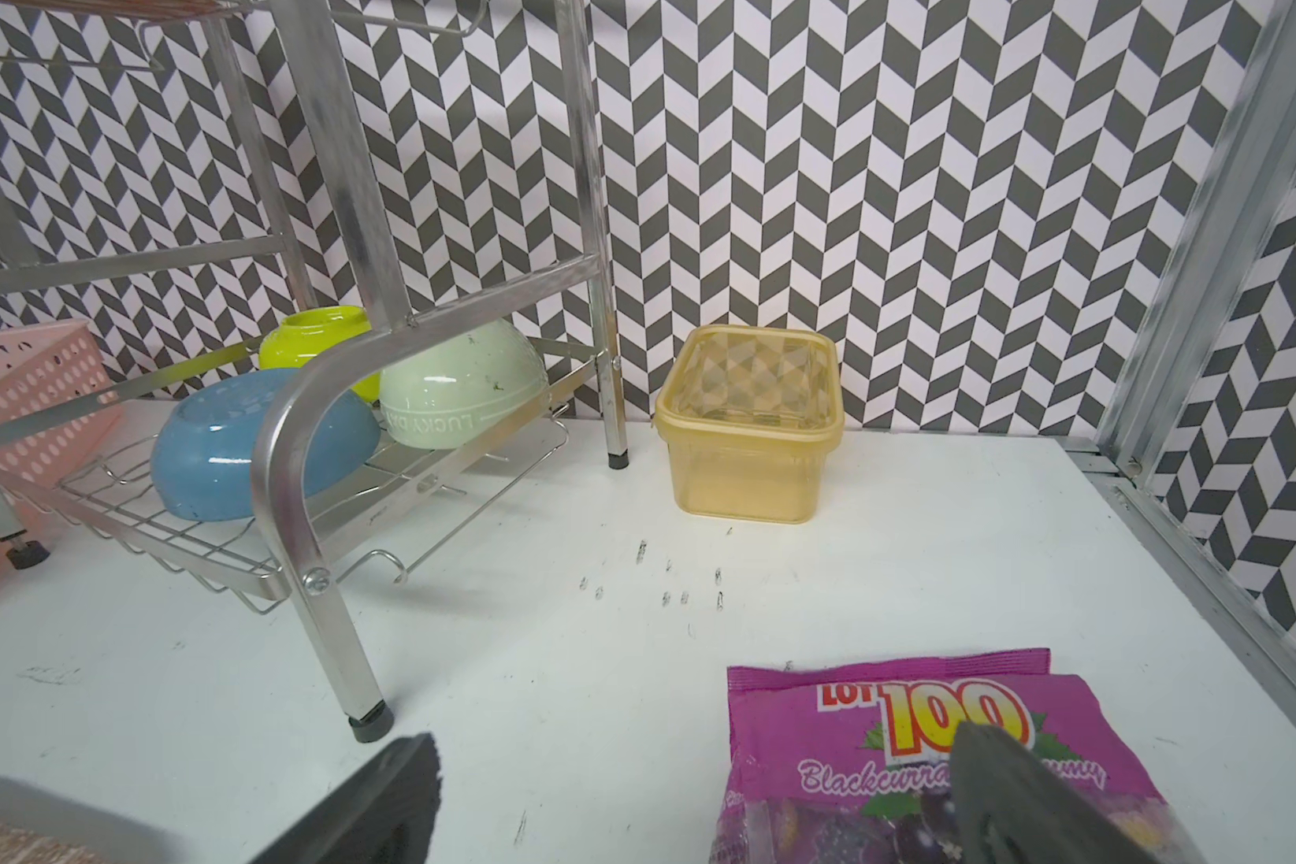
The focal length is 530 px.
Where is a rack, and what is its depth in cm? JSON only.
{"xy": [279, 556], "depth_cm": 19.5}
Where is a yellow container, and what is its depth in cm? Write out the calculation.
Pixel: (725, 435)
Opposite edges: (655, 414), (842, 431)
Size in the image = √((842 - 655)² + (431 - 414)²) = 188 px
Real size ≈ 10.7 cm
Distance = focal length · real size / size in the image = 530 · 10.7 / 188 = 30.2 cm
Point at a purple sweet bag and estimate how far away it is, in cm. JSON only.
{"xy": [835, 822], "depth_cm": 15.8}
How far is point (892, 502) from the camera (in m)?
0.365
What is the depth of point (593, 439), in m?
0.445
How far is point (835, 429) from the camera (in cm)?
30.2
